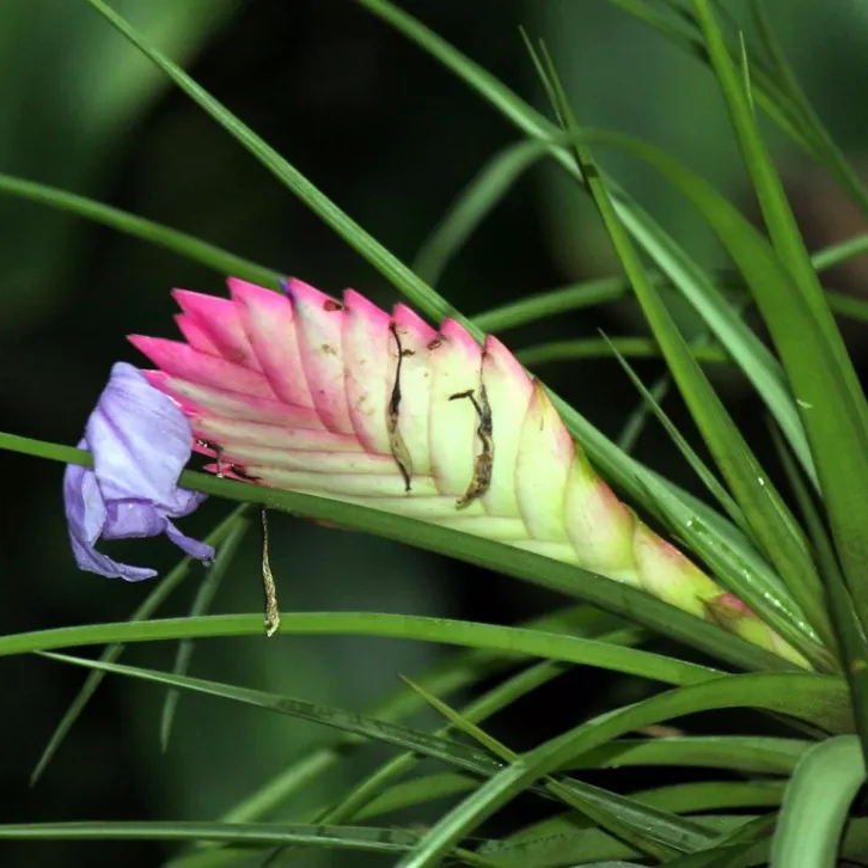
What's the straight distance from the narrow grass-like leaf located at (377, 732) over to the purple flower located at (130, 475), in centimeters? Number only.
6.1

